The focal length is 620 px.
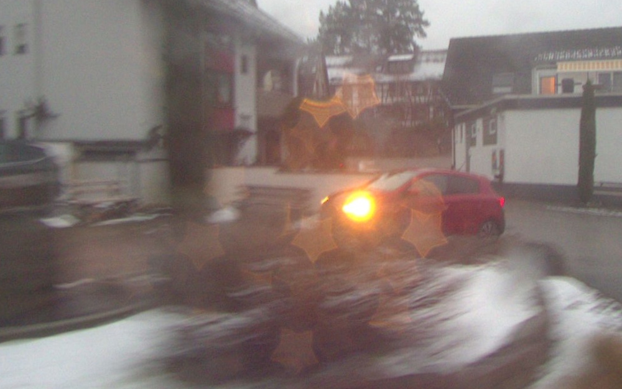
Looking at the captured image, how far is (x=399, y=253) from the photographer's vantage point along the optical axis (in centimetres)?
910

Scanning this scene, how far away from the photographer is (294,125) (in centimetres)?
1825

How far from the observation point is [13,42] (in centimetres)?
2130

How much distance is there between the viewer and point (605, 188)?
22969 millimetres

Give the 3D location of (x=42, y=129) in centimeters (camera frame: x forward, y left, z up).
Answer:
(2121, 900, 212)

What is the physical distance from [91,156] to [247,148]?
11.6 meters

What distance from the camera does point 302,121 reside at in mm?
17976

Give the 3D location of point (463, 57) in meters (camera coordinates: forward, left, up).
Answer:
(38.01, -9.60, 8.25)

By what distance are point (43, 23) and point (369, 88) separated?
2018 inches

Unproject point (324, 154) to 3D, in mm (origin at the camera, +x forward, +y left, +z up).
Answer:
(20610, -463, 1308)

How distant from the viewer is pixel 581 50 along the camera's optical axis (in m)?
34.9

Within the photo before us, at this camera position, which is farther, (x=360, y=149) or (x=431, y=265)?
(x=360, y=149)

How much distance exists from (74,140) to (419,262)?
11476mm

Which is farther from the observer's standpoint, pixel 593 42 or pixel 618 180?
pixel 593 42

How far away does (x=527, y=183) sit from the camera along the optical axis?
24.5 metres

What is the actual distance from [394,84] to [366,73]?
34.6 ft

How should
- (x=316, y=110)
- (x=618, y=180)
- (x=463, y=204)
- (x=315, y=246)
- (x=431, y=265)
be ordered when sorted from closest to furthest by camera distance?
(x=315, y=246), (x=431, y=265), (x=463, y=204), (x=316, y=110), (x=618, y=180)

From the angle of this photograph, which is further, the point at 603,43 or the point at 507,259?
the point at 603,43

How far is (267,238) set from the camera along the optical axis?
13.4 feet

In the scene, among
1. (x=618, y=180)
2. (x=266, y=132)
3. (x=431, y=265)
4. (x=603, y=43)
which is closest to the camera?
(x=431, y=265)

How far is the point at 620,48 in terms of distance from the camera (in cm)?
3285

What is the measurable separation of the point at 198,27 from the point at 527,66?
32855 millimetres

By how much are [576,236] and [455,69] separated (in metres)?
25.8
